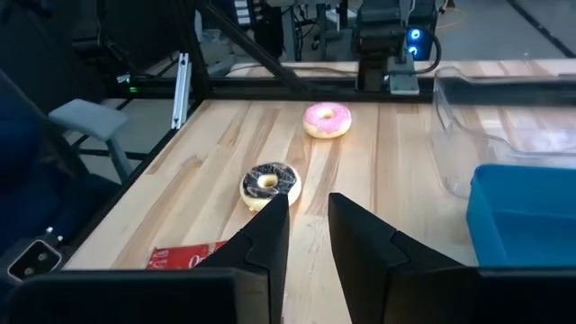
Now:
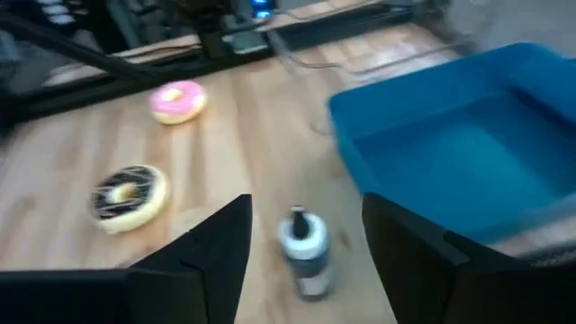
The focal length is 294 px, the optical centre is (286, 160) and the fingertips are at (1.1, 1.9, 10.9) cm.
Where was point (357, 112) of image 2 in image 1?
[505, 189]
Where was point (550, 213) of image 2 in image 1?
out of view
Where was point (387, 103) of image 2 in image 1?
[545, 192]
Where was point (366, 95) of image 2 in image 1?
[523, 177]
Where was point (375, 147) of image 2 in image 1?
[513, 229]
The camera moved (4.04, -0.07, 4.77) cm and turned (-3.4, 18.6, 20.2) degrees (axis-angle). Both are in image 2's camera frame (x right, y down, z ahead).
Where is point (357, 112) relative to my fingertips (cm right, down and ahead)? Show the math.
Same point in image 1: (505, 189)
Lens distortion: small, but the parallax is too slight for a reliable depth
Depth ≈ 33.9 cm
Right of the camera = (x - centre x) · depth / focal length = (357 - 286) · 33.9 / 294 = 8.2 cm
Down from the camera = (y - centre y) · depth / focal length = (112 - 160) · 33.9 / 294 = -5.5 cm
Offset = (right, down, depth) - fingertips = (8.2, -5.5, 33.9) - (1.1, 1.9, 10.9) = (7.1, -7.4, 23.0) cm
Is that point where the fingertips would close? no
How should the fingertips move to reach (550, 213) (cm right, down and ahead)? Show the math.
Same point in image 1: out of view, so can't triangulate
Depth ≈ 22.4 cm
Right of the camera ≈ 20.4 cm
Down from the camera ≈ 4.2 cm
Offset = (right, down, depth) - fingertips = (20.4, 4.2, 22.4) - (1.1, 1.9, 10.9) = (19.3, 2.3, 11.5) cm
Is that point where the fingertips would close? no
